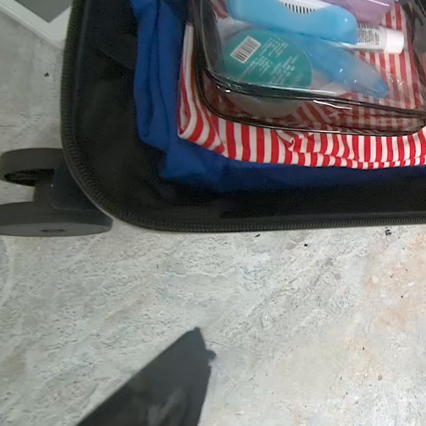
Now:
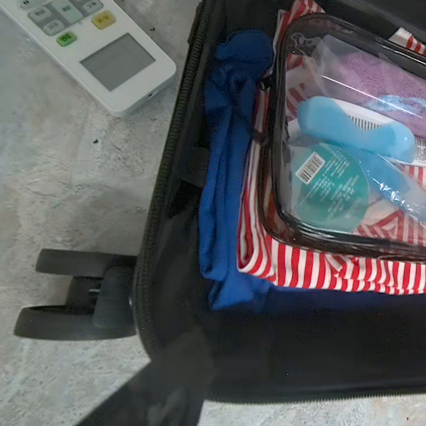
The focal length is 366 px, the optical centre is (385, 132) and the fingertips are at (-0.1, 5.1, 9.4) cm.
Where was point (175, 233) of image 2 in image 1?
[108, 103]
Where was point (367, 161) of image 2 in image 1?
[307, 43]
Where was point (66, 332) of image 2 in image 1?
[30, 217]
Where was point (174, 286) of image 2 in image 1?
[121, 160]
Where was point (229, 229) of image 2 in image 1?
[166, 105]
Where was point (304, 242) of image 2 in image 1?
[253, 119]
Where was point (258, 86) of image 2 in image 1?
out of view
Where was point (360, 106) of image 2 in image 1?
out of view
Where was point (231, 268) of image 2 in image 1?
[171, 137]
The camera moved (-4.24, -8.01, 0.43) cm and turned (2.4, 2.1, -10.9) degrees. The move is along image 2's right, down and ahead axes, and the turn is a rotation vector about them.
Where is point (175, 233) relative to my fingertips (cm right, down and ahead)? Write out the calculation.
Same point in image 1: (108, 103)
Lens distortion: small
Corrected for the turn = (108, 103) rotated by (-2.4, -2.1, 10.9) degrees = (97, 63)
Parallax in y = 63 - 233 = -170 px
Pixels from centre = 63 - 132 = -69 px
Depth = (focal length × move down - pixels from centre × move ahead) / parallax = (366 × (-8.01) - (-69) × 0.43) / (-170) = (-2931.66 - (-29.67)) / (-170) = -2901.99 / (-170) = 17.1 cm
Right of the camera ≈ -9.8 cm
Down from the camera ≈ 4.4 cm
Offset = (right, down, depth) - fingertips = (-9.8, 4.4, 17.1) - (-0.1, 5.1, 9.4) = (-9.7, -0.7, 7.7) cm
Would the fingertips close on that exact spot? no
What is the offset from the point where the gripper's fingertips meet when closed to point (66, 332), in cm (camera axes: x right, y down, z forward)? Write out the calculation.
Same point in image 1: (30, 217)
Lens distortion: small
Corrected for the turn = (30, 217) rotated by (-2.4, -2.1, 10.9) degrees = (-11, 163)
Parallax in y = 163 - 332 = -169 px
Pixels from centre = 163 - 132 = 31 px
Depth = (focal length × move down - pixels from centre × move ahead) / parallax = (366 × (-8.01) - 31 × 0.43) / (-169) = (-2931.66 - 13.33) / (-169) = -2944.99 / (-169) = 17.4 cm
Right of the camera ≈ -15.2 cm
Down from the camera ≈ 8.8 cm
Offset = (right, down, depth) - fingertips = (-15.2, 8.8, 17.4) - (-0.1, 5.1, 9.4) = (-15.1, 3.7, 8.0) cm
Would the fingertips close on that exact spot? no
